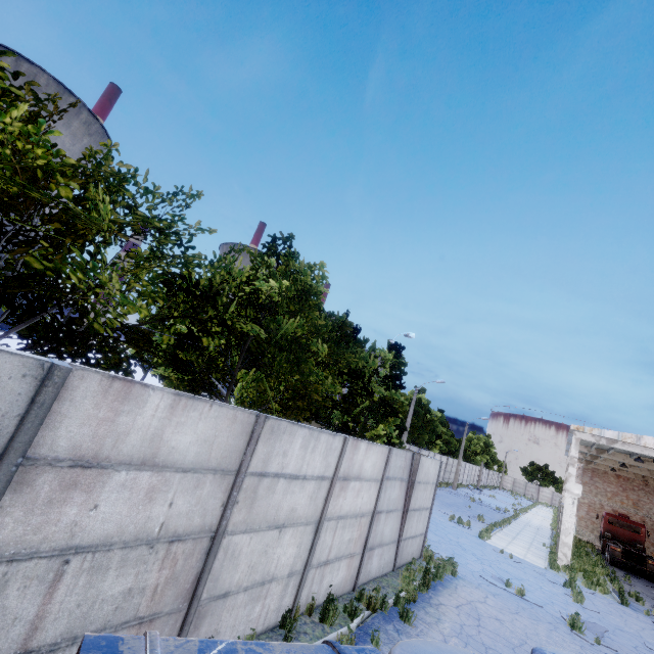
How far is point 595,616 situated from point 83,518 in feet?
61.2

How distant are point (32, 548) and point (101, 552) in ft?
2.34

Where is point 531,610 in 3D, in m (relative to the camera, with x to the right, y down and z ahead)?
(7.11, 9.84, 11.34)

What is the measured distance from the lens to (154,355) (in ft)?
19.9

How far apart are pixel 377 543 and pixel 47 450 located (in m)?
9.33

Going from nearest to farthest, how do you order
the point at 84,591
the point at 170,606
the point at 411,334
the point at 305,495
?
1. the point at 84,591
2. the point at 170,606
3. the point at 305,495
4. the point at 411,334

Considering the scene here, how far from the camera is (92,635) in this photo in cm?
125

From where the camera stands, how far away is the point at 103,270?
5012mm

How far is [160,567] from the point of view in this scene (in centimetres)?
428

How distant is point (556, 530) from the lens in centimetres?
3353

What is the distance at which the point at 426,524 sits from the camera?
1302cm

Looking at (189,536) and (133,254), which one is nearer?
(189,536)

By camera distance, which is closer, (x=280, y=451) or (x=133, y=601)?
(x=133, y=601)

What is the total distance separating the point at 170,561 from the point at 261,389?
3124mm

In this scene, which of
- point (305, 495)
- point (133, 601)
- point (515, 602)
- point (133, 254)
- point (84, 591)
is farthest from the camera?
point (515, 602)

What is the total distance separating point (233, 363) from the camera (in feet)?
51.6

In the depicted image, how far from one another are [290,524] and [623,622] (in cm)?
1673

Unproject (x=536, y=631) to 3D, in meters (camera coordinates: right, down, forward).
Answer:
(6.36, 9.20, 9.90)

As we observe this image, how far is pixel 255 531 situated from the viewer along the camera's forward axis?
552 centimetres

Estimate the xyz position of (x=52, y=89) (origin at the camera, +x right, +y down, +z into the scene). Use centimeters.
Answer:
(-4898, -4241, 5838)

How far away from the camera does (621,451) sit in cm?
2391

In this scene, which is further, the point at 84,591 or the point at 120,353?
the point at 120,353

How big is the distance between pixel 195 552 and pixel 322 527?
3.29m
